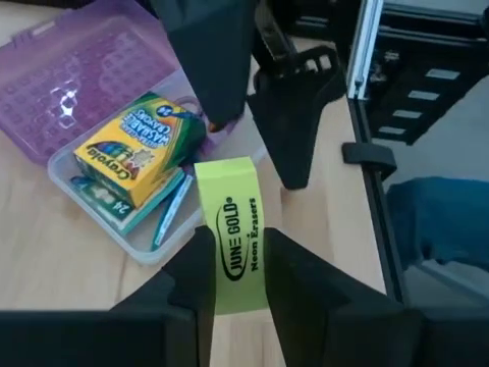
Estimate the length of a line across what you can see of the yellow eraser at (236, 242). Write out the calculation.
Actual size ≈ 5.0 cm
Edge pixels: (225, 159), (246, 311)
Size in pixels = √((246 − 225)² + (311 − 159)²) = 153 px
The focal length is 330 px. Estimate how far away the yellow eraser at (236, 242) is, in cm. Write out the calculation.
Depth = focal length × actual size ÷ size in pixels = 330 × 5.0 ÷ 153 = 10.8 cm
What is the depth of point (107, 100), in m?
0.366
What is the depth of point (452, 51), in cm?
46.8
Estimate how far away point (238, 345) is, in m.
0.254
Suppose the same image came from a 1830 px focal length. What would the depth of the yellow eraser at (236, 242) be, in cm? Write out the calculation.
Depth = focal length × actual size ÷ size in pixels = 1830 × 5.0 ÷ 153 = 59.8 cm
